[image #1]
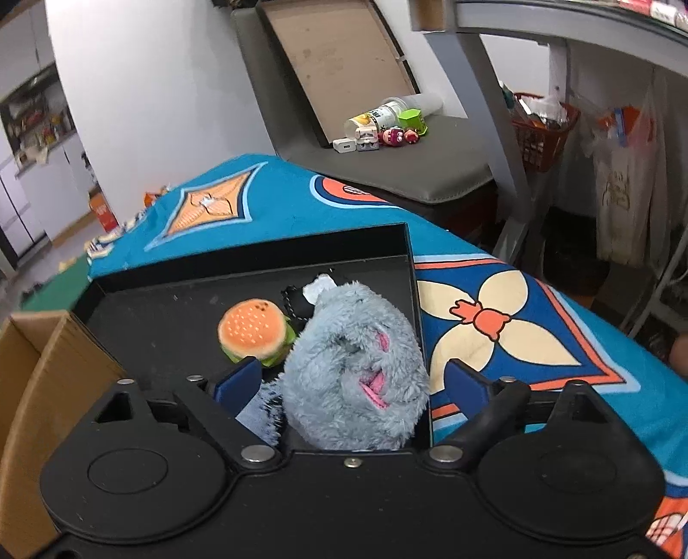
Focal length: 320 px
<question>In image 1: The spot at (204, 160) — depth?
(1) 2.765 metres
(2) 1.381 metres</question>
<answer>(2)</answer>
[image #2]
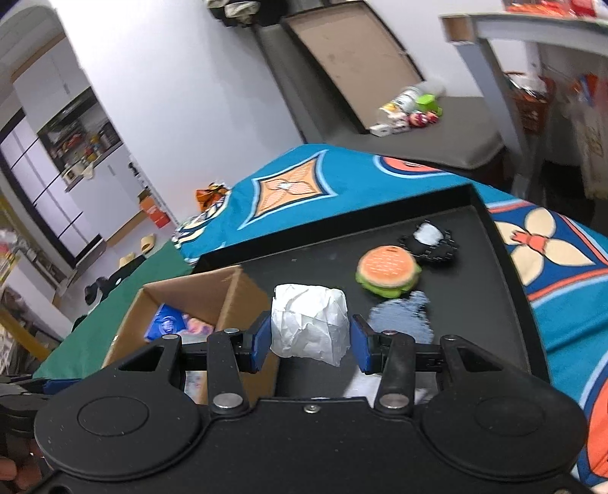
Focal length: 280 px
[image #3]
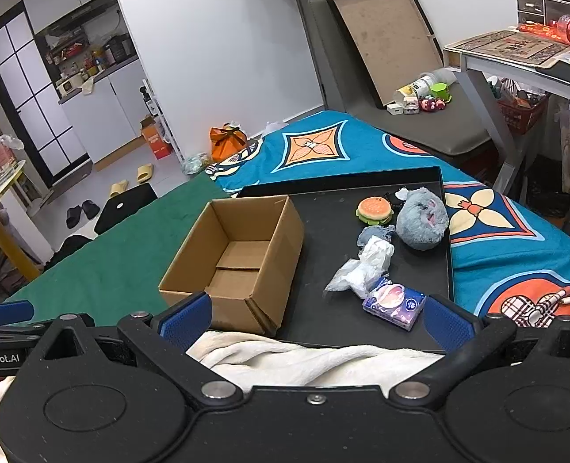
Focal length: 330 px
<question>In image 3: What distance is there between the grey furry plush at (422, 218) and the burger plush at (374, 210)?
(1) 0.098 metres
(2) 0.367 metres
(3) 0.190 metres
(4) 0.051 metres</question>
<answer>(1)</answer>
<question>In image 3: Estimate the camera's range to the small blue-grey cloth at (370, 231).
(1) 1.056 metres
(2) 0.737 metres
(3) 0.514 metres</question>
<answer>(3)</answer>
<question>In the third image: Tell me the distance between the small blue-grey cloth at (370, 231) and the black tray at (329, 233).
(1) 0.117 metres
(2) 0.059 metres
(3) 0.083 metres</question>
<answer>(3)</answer>
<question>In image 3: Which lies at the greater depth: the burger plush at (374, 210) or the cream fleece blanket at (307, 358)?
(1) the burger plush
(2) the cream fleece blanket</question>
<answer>(1)</answer>
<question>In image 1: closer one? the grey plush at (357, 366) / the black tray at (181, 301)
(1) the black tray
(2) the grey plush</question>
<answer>(2)</answer>
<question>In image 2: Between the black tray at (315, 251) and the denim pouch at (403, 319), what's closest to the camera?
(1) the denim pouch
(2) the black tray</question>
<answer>(1)</answer>
